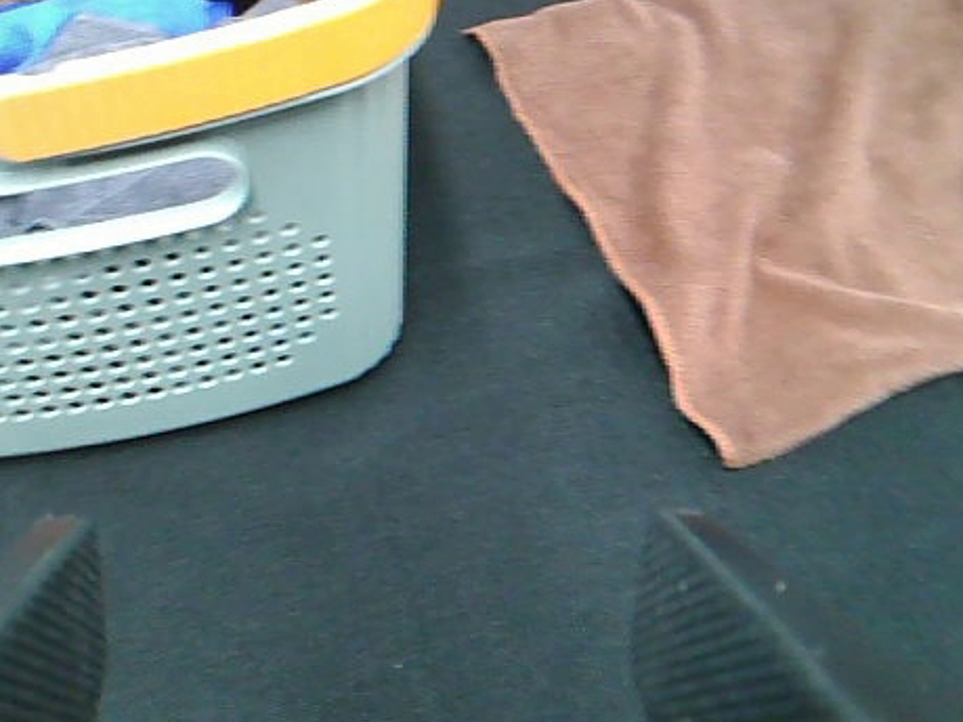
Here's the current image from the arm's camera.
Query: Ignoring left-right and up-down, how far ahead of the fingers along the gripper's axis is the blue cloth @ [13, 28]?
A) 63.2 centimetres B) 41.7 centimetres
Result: B
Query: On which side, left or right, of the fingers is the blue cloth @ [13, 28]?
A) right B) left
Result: B
